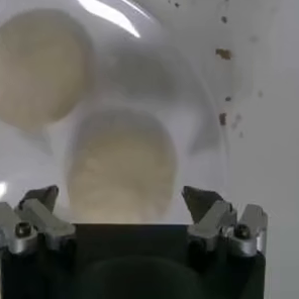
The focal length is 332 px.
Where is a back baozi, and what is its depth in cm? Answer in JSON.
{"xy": [120, 169], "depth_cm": 25.5}
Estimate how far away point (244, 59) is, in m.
0.277
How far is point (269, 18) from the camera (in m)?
0.280
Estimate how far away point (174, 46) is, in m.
0.264
